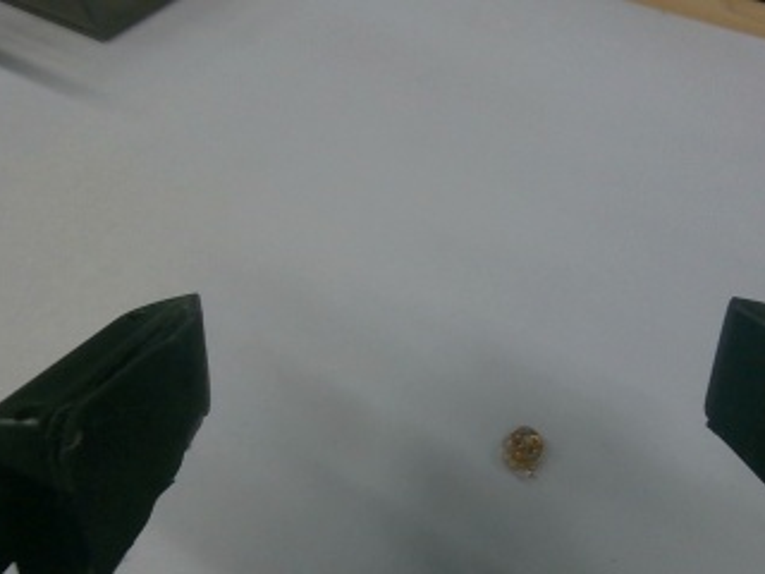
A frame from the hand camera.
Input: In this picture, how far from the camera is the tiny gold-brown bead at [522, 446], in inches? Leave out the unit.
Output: 6.5
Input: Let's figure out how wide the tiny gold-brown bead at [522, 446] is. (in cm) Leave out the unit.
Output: 1.3
